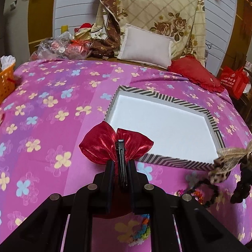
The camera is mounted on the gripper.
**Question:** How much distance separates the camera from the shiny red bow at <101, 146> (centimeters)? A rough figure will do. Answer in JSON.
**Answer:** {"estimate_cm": 12}

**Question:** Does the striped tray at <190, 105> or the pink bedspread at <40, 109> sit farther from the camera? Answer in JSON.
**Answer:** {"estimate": "striped tray"}

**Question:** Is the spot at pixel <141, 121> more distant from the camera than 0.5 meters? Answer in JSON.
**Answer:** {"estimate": false}

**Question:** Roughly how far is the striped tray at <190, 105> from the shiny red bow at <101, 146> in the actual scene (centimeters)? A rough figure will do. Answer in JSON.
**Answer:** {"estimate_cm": 36}

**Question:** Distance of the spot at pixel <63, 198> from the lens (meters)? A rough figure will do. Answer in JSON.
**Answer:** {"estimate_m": 0.06}

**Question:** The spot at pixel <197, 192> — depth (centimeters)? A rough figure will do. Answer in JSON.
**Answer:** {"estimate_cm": 20}

